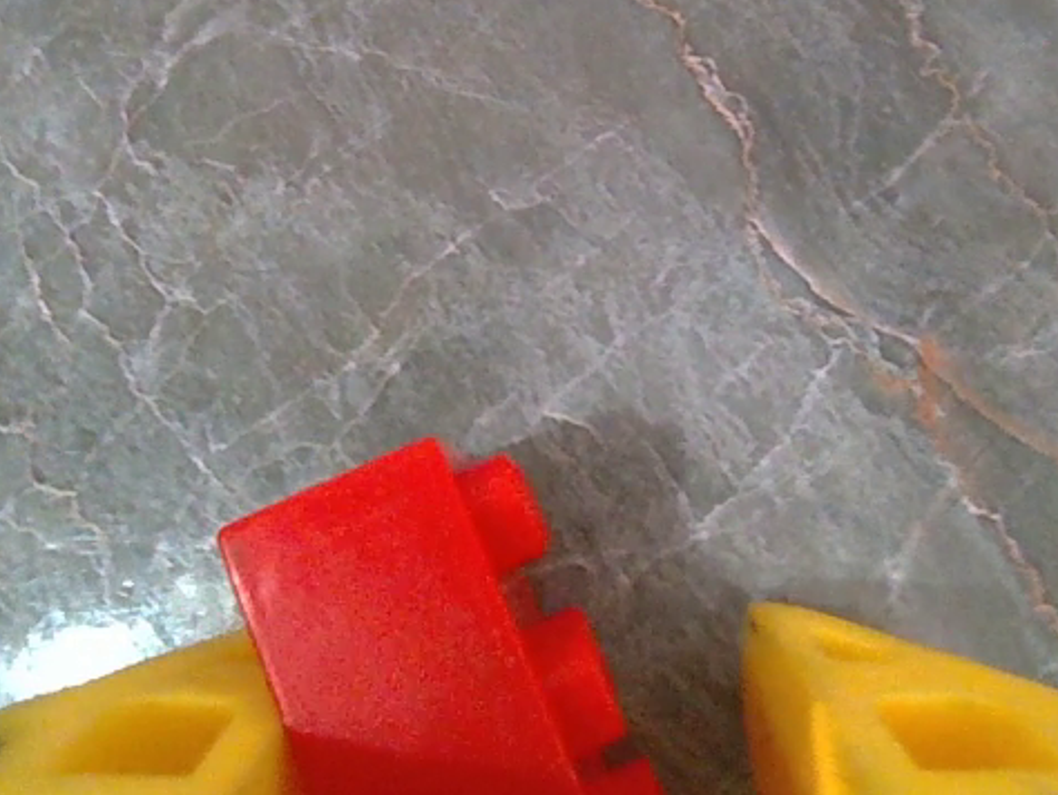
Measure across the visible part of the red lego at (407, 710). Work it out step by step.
Actual size ≈ 2.6 cm
Endpoints: (294, 760), (589, 632)
Apparent size = √((589 - 294)² + (760 - 632)²) = 322 px
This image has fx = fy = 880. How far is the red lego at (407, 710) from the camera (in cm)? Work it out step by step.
Distance from the camera = focal length × actual size / apparent size = 880 × 2.6 / 322 = 7.1 cm
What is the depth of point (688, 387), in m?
0.10
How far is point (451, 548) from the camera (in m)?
0.07
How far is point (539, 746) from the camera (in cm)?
6.9
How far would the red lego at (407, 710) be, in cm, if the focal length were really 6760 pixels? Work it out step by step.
Distance from the camera = focal length × actual size / apparent size = 6760 × 2.6 / 322 = 54.6 cm
